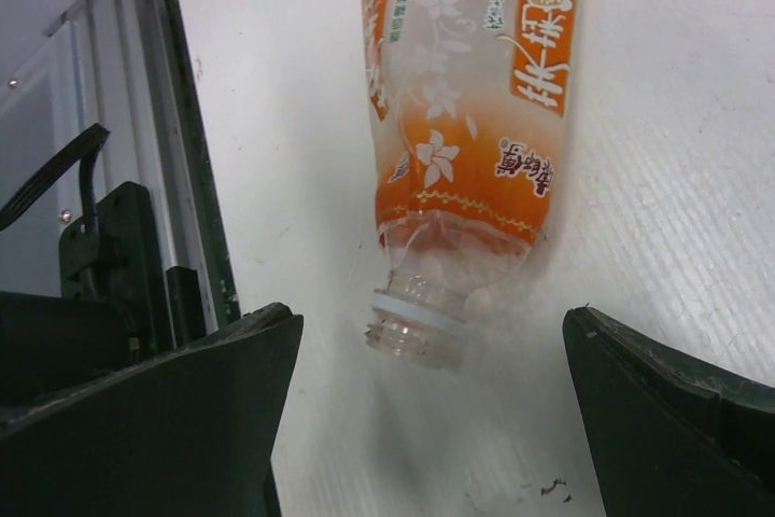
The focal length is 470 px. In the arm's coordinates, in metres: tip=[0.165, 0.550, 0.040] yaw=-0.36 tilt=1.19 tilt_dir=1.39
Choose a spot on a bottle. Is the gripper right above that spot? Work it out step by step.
Bottle: at (467, 58)
Where the gripper would land: (430, 315)
Error right in the image: about 0.022 m
Error up in the image: about 0.074 m
Image right, in the arm's axes = (cos(yaw), sin(yaw)) = (cos(-0.36), sin(-0.36)) = (0.936, -0.352)
Image up, in the arm's axes = (-sin(yaw), cos(yaw)) = (0.352, 0.936)
Move = error right * image right + error up * image up = 0.022 * (0.936, -0.352) + 0.074 * (0.352, 0.936) = (0.047, 0.062) m
Goal = tip + move = (0.165, 0.550) + (0.047, 0.062) = (0.212, 0.612) m
Distance to move = sqrt(0.047^2 + 0.062^2) = 0.078 m
Lined up (within 0.02 m)? 0.078 >= 0.02, so no
